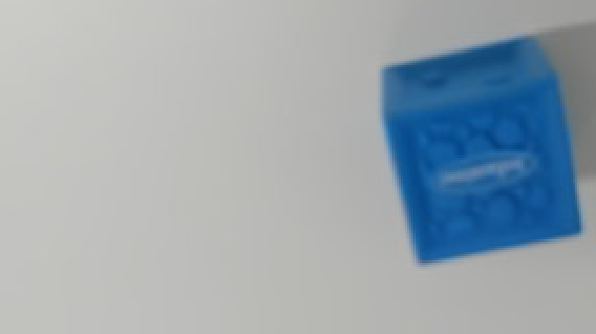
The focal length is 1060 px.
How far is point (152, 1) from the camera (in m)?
0.359
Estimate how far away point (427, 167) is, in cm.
32.6
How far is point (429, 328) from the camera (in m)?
0.402
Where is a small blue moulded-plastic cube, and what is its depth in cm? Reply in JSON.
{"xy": [479, 141], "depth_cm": 32.3}
